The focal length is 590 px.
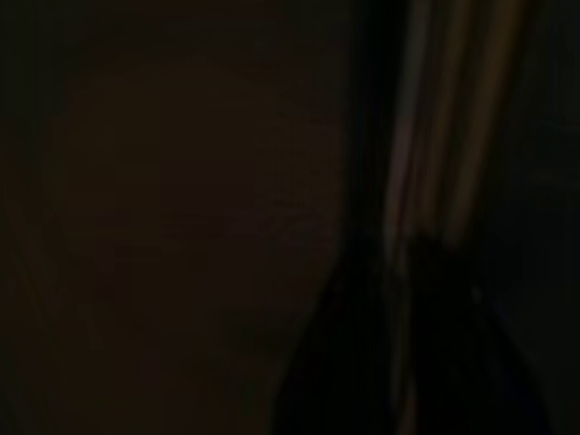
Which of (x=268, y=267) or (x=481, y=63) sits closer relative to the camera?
(x=481, y=63)

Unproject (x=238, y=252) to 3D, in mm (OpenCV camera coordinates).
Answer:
(-9, 6, 106)

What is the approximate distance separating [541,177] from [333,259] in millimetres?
37

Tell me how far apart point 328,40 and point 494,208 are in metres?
0.036

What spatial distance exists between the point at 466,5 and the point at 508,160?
0.025 m

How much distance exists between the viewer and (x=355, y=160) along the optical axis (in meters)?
0.091

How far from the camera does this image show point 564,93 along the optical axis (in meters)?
0.079

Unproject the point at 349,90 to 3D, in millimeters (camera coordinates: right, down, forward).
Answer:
(9, -19, 85)

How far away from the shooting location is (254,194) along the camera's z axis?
3.93 inches

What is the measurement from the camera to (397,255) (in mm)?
93

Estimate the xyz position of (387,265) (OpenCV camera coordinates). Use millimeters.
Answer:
(15, 8, 92)

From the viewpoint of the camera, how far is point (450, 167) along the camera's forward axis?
0.282ft

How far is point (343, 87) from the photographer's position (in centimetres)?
8.5

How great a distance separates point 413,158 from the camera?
0.284 ft

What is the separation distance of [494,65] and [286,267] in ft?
0.161

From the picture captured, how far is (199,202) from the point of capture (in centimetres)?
10.4

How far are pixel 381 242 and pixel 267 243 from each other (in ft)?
0.067

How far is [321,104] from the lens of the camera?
0.087 metres
